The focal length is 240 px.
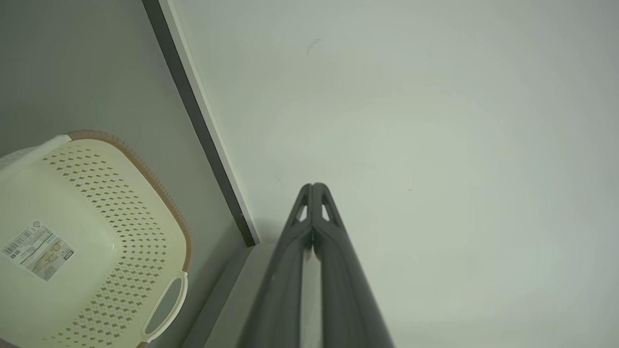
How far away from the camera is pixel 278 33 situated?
0.444 m

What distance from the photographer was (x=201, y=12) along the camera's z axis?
43.9cm

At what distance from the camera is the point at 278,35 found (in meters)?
0.445

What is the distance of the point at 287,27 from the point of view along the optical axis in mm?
435

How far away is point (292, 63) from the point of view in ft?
1.514

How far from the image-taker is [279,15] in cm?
42.7

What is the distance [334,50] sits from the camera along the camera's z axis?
1.419 ft

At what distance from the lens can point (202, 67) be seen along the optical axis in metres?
0.505
